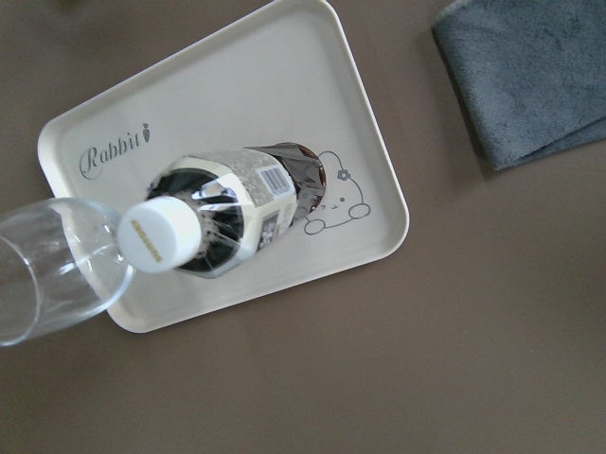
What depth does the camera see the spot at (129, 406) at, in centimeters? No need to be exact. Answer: 47cm.
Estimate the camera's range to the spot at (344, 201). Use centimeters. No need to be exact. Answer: 37cm.
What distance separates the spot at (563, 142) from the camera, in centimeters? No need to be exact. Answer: 32cm.
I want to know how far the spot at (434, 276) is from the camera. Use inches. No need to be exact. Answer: 14in.
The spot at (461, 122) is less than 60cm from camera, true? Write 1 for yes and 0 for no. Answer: 1
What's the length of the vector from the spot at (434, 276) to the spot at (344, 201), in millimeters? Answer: 98mm.
